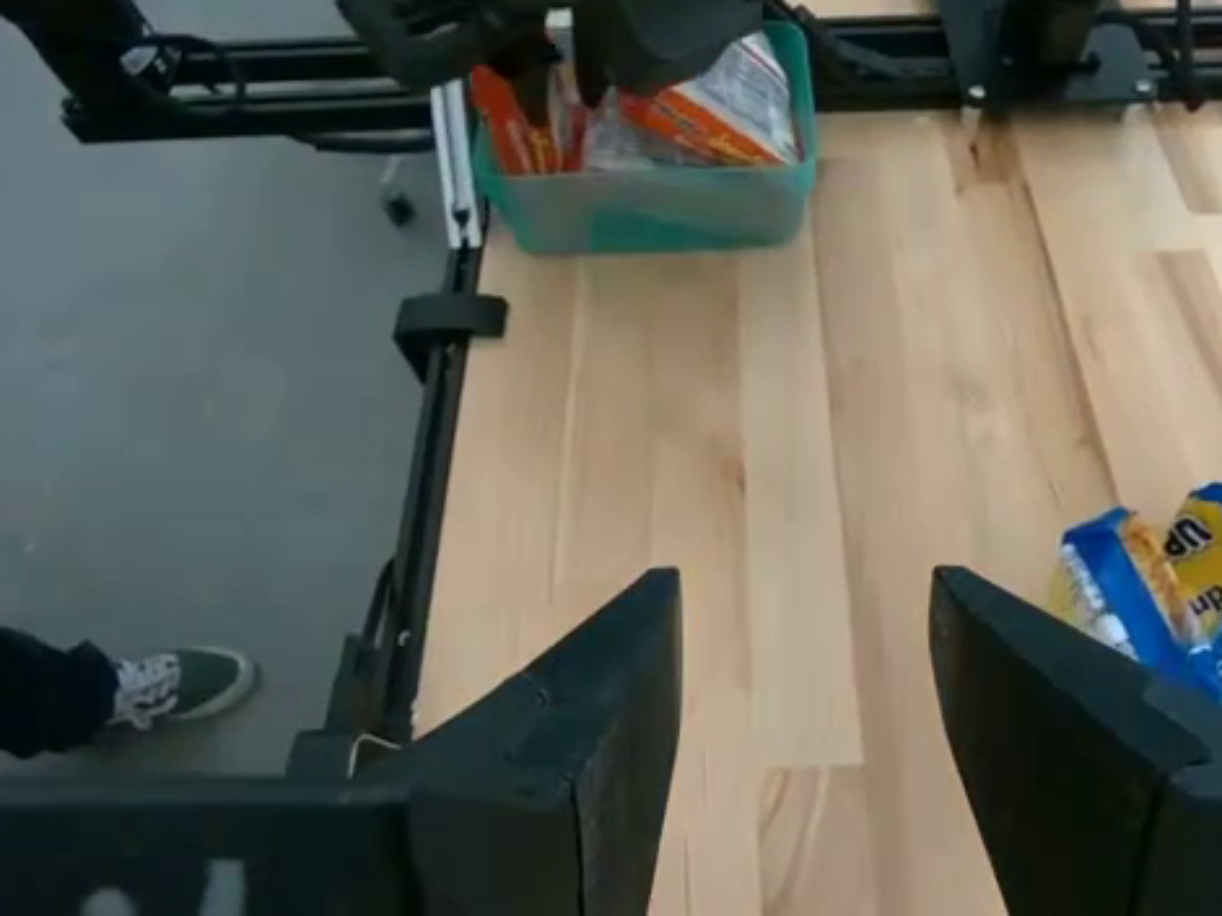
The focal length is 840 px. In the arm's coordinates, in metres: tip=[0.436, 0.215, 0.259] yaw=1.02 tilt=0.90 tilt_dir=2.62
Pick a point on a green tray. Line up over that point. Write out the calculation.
Green tray: at (652, 214)
Going straight down, the gripper lands at: (785, 845)
Offset right in the image ~ -0.066 m
Offset up in the image ~ 0.316 m
Image right, in the arm's axes = (cos(yaw), sin(yaw)) = (cos(1.02), sin(1.02)) = (0.523, 0.852)
Image up, in the arm's axes = (-sin(yaw), cos(yaw)) = (-0.852, 0.523)
Move = offset right * image right + offset up * image up = -0.066 * (0.523, 0.852) + 0.316 * (-0.852, 0.523) = (-0.304, 0.109) m
Target = tip + move = (0.436, 0.215) + (-0.304, 0.109) = (0.132, 0.324) m
Length of the move = sqrt((-0.304)**2 + 0.109**2) = 0.323 m
Already lined up (within 0.02 m)? 0.323 >= 0.02, so no
